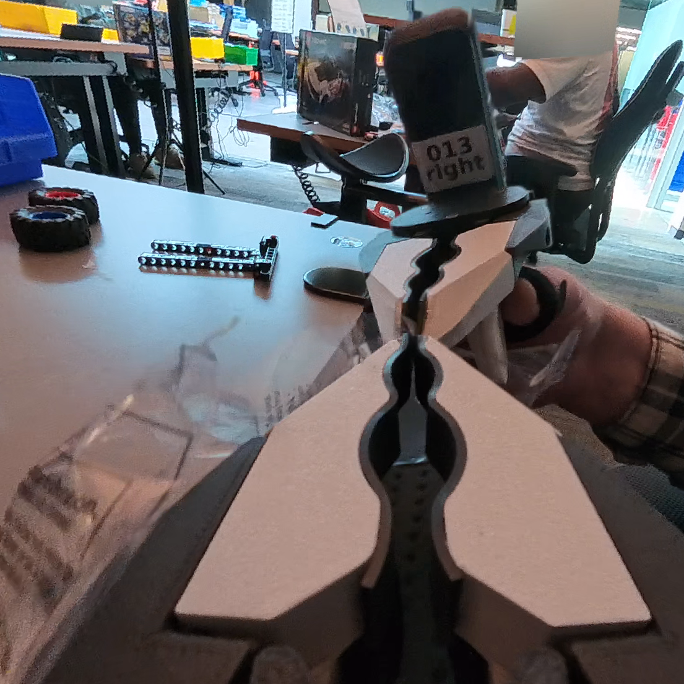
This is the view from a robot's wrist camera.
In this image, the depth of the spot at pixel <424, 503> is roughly 23.6 cm.
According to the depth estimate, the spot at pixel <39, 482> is 23.9 cm from the camera.
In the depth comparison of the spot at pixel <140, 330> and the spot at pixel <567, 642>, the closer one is the spot at pixel <567, 642>.
